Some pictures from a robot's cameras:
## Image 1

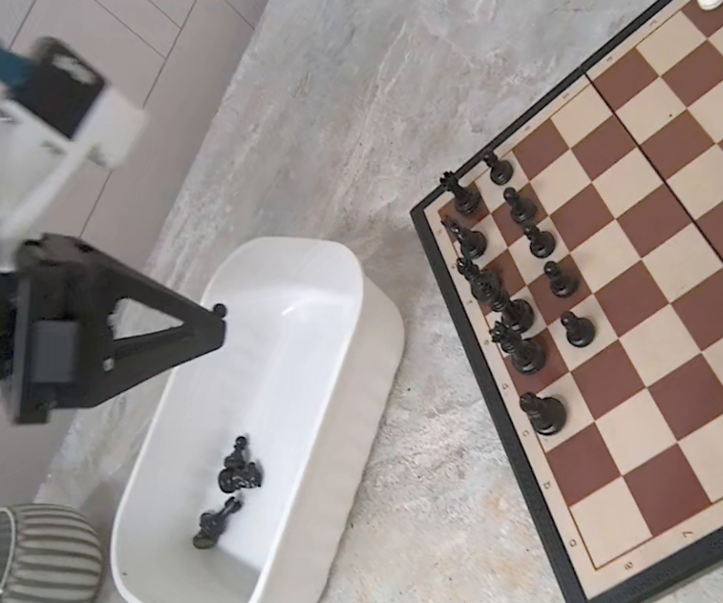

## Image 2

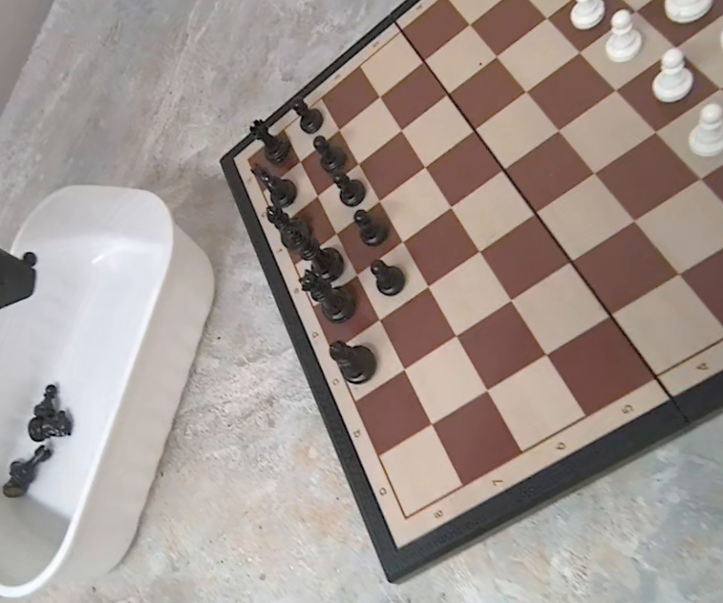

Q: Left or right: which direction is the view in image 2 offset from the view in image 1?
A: right
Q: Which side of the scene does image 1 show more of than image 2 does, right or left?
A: left
